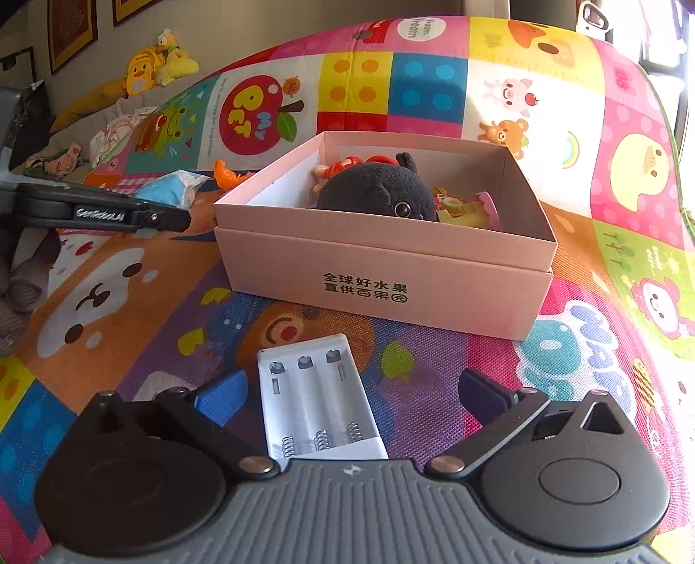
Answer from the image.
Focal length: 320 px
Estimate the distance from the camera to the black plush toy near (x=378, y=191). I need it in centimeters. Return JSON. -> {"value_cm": 19.1}
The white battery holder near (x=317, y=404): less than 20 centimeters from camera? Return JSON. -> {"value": true}
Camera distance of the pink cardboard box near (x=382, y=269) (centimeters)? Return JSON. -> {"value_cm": 17.2}
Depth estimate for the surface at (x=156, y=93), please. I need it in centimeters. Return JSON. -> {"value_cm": 101.7}
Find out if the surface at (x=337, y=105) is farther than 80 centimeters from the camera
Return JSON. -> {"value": false}
